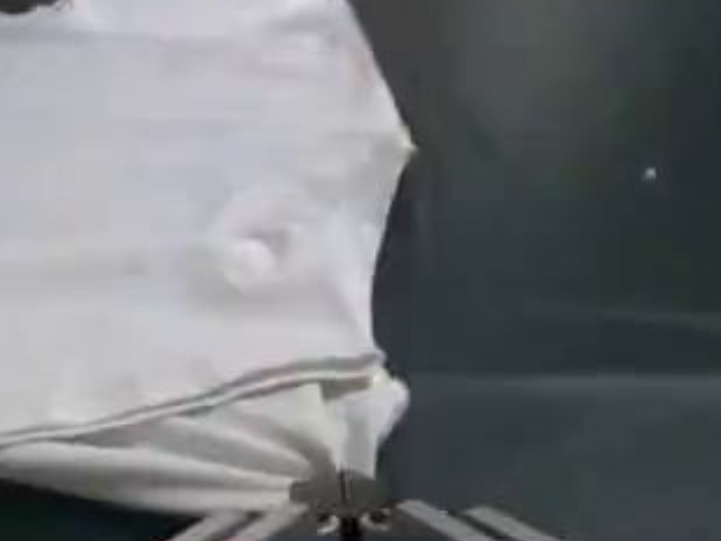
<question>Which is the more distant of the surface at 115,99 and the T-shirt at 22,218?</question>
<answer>The surface at 115,99, it's more distant.</answer>
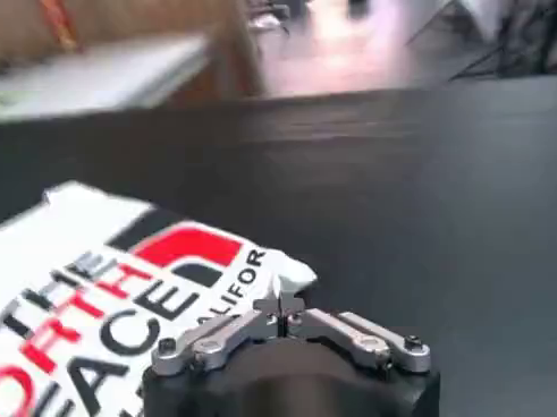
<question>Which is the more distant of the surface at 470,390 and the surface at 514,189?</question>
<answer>The surface at 514,189, it's more distant.</answer>
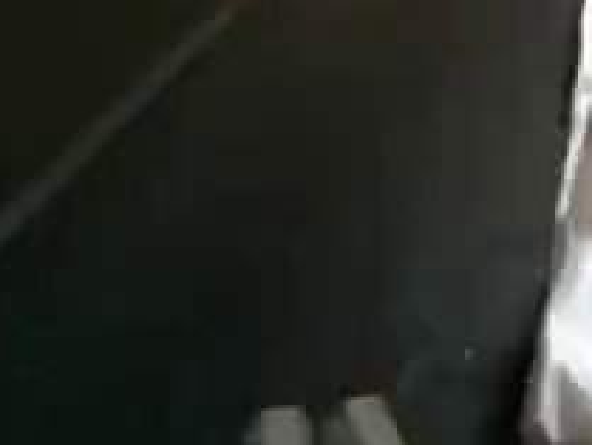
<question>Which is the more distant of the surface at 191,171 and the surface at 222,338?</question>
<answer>The surface at 191,171, it's more distant.</answer>
